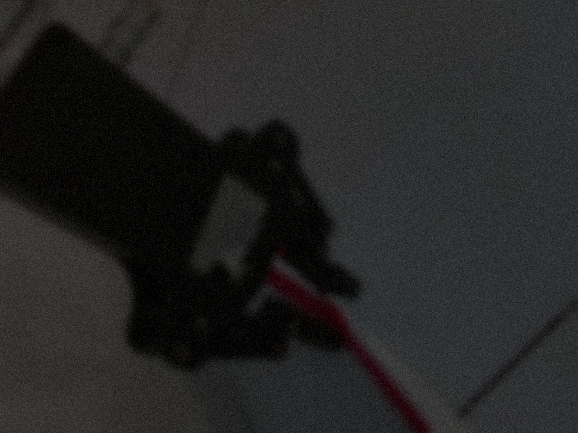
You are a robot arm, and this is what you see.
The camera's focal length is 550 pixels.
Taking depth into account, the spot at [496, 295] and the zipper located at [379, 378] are 11 centimeters apart.
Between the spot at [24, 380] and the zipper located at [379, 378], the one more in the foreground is the spot at [24, 380].
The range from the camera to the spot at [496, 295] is 41 centimeters.
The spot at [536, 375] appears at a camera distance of 40 centimeters.
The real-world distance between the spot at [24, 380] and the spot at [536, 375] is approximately 34 centimeters.
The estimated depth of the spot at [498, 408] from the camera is 42 centimeters.
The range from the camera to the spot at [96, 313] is 35 centimeters.
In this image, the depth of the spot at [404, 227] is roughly 44 centimeters.
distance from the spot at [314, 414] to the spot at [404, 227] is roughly 16 centimeters
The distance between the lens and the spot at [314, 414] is 36 centimeters.
